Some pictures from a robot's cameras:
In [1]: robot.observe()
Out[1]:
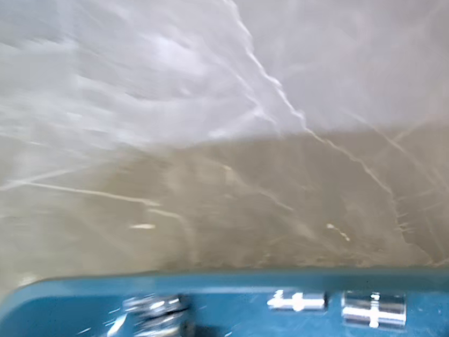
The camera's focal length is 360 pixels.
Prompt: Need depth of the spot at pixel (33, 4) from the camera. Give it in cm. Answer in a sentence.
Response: The range from the camera to the spot at pixel (33, 4) is 23.9 cm.

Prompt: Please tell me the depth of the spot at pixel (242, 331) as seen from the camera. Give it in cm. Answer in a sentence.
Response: The z-distance from the camera to the spot at pixel (242, 331) is 17.9 cm.

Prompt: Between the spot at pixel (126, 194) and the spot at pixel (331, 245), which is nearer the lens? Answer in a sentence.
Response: In the comparison between the spot at pixel (331, 245) and the spot at pixel (126, 194), the closer to the camera is the spot at pixel (331, 245).

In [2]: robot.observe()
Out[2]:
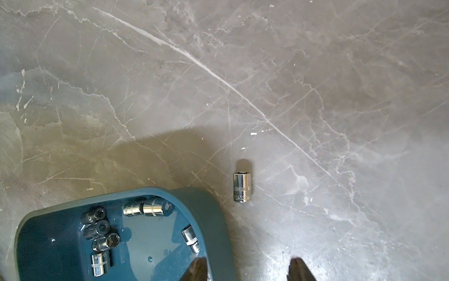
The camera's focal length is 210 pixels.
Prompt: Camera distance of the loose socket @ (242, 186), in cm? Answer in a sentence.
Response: From where the picture was taken, the loose socket @ (242, 186) is about 20.8 cm away.

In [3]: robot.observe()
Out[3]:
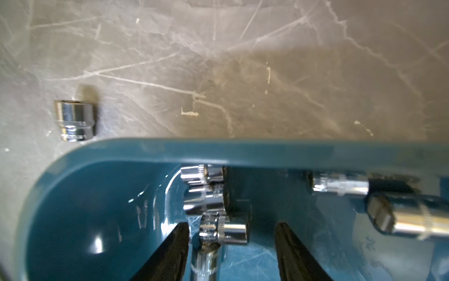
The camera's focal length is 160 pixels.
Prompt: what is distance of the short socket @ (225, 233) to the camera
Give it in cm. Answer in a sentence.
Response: In camera coordinates, the short socket @ (225, 233) has a depth of 9.1 cm.

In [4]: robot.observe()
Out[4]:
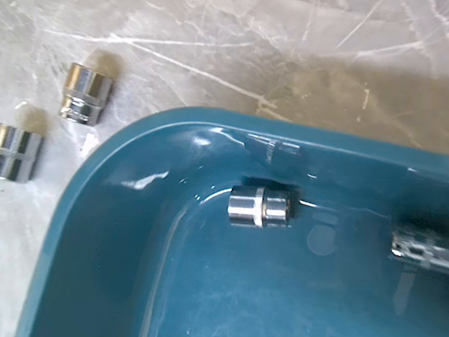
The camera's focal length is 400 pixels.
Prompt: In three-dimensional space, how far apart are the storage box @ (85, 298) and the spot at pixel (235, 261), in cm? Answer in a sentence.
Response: The straight-line distance between the storage box @ (85, 298) and the spot at pixel (235, 261) is 6.3 cm.

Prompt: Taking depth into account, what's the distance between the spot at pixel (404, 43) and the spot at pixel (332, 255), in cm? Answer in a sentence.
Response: Going straight from the spot at pixel (404, 43) to the spot at pixel (332, 255) covers 9.7 cm.

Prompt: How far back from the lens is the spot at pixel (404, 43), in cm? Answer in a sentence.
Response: Along the camera's viewing axis, the spot at pixel (404, 43) is 17.7 cm out.

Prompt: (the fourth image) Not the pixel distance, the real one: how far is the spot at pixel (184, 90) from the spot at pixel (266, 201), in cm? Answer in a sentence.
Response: The distance separating the spot at pixel (184, 90) and the spot at pixel (266, 201) is roughly 7.3 cm.

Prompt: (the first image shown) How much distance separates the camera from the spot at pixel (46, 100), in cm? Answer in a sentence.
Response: The estimated depth of the spot at pixel (46, 100) from the camera is 23.5 cm.

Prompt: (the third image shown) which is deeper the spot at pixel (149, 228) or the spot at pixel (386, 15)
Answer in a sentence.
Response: Between the spot at pixel (149, 228) and the spot at pixel (386, 15), the one lying at greater depth is the spot at pixel (149, 228).

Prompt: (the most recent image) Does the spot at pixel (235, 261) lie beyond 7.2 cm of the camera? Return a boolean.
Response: true

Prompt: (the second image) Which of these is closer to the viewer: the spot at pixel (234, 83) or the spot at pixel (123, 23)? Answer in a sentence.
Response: Depth-wise, of the spot at pixel (234, 83) and the spot at pixel (123, 23), the nearer is the spot at pixel (234, 83).

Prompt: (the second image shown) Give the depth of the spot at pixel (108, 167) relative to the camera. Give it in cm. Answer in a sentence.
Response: The spot at pixel (108, 167) appears at a camera distance of 28.4 cm.

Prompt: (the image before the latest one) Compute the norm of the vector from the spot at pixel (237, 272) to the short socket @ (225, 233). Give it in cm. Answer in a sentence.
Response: Measured in 3D, the distance from the spot at pixel (237, 272) to the short socket @ (225, 233) is 4.0 cm.

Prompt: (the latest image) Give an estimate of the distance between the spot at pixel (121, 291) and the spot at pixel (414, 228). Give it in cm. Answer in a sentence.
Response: distance from the spot at pixel (121, 291) to the spot at pixel (414, 228) is roughly 12.1 cm

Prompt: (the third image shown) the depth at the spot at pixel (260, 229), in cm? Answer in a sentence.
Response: Relative to the camera, the spot at pixel (260, 229) sits at a depth of 10.3 cm.

